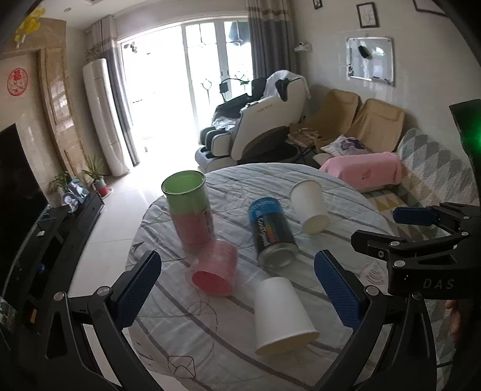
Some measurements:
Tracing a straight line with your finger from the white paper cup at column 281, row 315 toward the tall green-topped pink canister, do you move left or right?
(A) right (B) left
(B) left
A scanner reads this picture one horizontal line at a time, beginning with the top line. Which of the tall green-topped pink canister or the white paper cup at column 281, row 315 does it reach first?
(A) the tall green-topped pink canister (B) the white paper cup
(A) the tall green-topped pink canister
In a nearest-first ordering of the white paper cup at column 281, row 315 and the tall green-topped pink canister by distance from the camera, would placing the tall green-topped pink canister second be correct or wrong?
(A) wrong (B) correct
(B) correct
